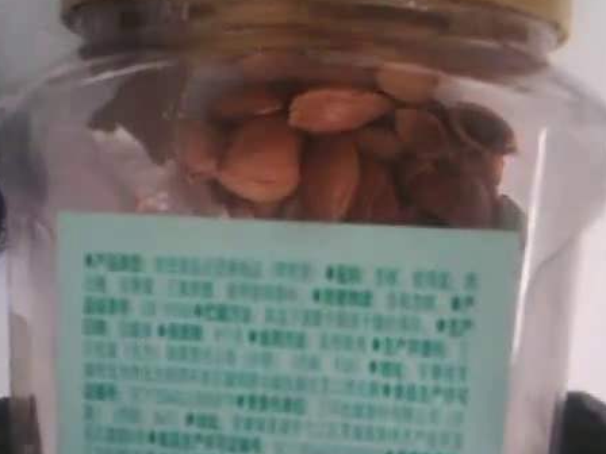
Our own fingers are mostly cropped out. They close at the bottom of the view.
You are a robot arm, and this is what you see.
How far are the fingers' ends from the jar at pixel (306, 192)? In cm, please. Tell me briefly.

My estimate: 5.3 cm.

